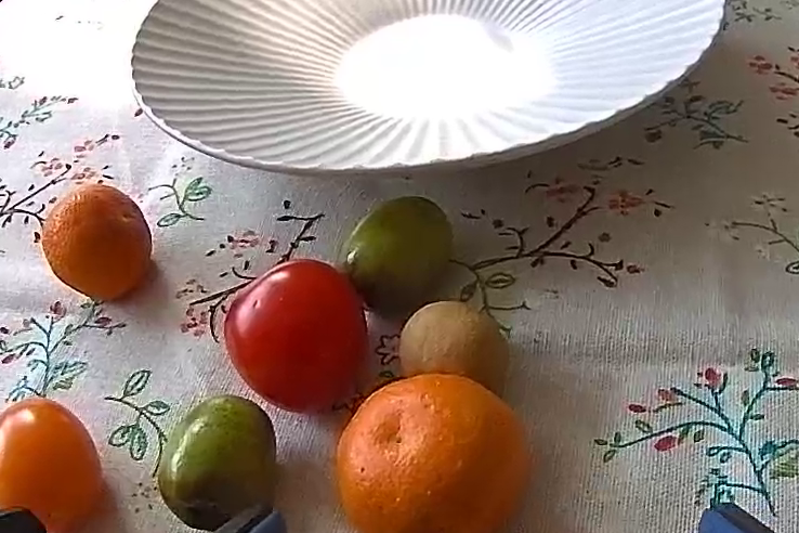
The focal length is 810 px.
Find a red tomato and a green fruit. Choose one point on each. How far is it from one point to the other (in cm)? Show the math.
Red tomato: at (296, 328), depth ≈ 19.2 cm
Green fruit: at (218, 455), depth ≈ 17.3 cm
Difference across the image ≈ 3.2 cm
Depth difference = 19.2 − 17.3 = 1.9 cm
Straight-line distance = √(difference across the image² + depth difference²) = √(3.2² + 1.9²) = 3.7 cm
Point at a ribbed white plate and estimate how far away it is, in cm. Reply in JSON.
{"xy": [429, 20], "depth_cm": 30.9}
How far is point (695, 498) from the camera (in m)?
0.181
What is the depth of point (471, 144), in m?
0.219
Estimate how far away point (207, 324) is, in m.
0.224
